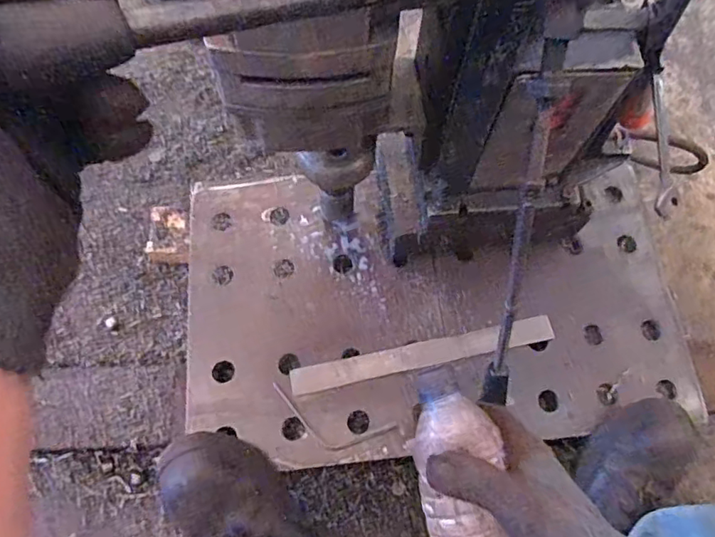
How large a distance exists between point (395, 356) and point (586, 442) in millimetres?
242

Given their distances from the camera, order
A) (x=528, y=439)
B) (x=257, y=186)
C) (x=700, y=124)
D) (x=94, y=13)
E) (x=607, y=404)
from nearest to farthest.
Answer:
(x=94, y=13)
(x=528, y=439)
(x=607, y=404)
(x=257, y=186)
(x=700, y=124)

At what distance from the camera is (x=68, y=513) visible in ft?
2.23

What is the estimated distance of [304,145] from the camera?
0.45m

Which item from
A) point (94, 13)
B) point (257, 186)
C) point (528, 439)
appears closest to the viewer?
point (94, 13)

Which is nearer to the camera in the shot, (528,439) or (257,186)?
(528,439)

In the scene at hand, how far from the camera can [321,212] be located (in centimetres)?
72.3

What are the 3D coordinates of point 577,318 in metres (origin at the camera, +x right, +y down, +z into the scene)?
(0.283, 0.064, 0.678)

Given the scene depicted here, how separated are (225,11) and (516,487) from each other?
0.32m

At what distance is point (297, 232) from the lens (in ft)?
2.35

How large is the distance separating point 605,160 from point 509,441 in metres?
0.39

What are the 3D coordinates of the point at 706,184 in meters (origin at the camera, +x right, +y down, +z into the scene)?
(0.575, -0.138, 0.856)

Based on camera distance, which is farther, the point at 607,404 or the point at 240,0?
the point at 607,404

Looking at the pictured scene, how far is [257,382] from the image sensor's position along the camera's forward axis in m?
0.64

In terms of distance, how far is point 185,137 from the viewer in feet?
2.87

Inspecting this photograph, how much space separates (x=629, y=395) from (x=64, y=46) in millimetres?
649

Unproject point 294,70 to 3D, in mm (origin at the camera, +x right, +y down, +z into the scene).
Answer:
(-41, -133, 369)

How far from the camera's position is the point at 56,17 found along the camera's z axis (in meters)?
0.21

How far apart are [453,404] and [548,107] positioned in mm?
270

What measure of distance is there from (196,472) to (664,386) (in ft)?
1.79

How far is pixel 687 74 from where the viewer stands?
0.92 meters

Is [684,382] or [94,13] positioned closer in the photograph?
[94,13]

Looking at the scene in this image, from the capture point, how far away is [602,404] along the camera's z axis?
0.63m
